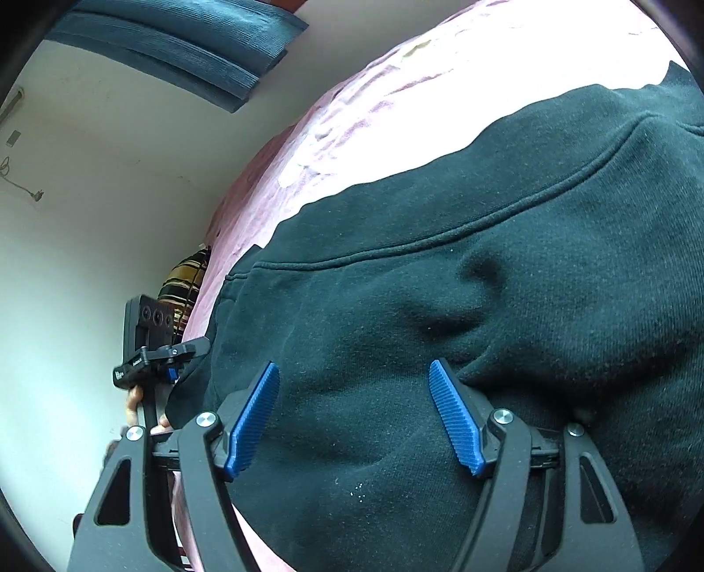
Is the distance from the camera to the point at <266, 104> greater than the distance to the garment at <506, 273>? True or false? True
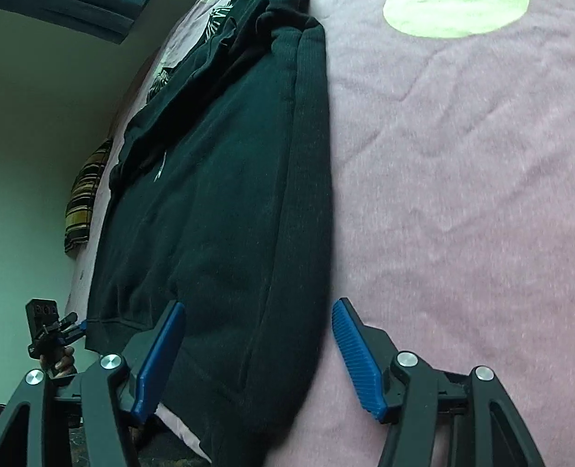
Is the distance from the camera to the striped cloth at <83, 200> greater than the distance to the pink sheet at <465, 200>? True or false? True
